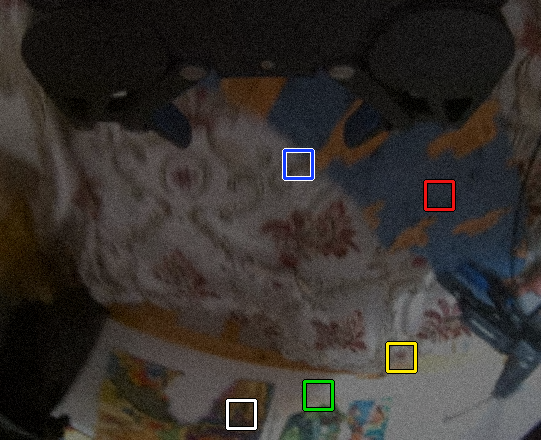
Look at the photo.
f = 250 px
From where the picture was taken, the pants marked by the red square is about 0.232 meters away.
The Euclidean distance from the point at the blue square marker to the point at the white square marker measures 0.784 meters.
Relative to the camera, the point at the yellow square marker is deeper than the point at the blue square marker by 0.245 meters.
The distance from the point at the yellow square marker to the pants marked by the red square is 0.510 meters.
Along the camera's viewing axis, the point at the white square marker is 0.594 meters out.
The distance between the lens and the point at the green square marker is 0.686 meters.
